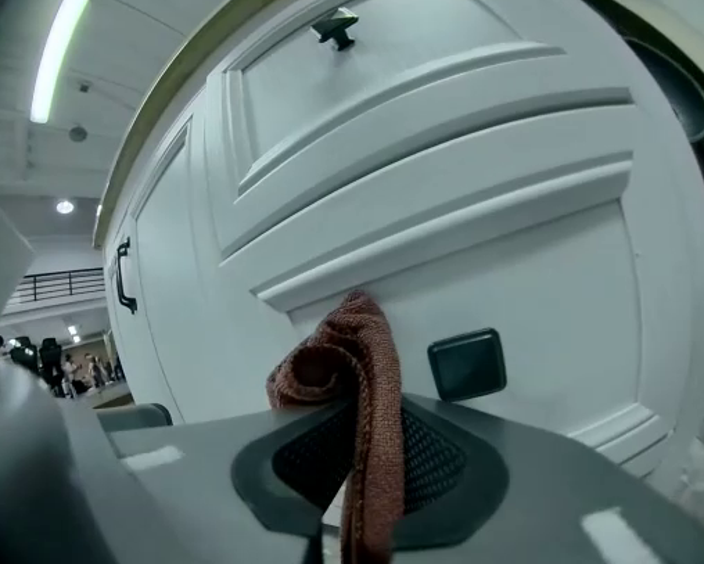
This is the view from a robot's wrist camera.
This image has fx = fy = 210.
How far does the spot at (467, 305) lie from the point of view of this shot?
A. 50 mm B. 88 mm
B. 88 mm
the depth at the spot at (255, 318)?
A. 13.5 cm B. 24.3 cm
A. 13.5 cm
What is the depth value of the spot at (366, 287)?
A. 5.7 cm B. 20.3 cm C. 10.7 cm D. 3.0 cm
C. 10.7 cm
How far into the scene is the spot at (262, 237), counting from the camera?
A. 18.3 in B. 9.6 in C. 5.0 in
C. 5.0 in
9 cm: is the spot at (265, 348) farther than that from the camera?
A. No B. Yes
B. Yes
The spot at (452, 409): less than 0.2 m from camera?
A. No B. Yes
B. Yes
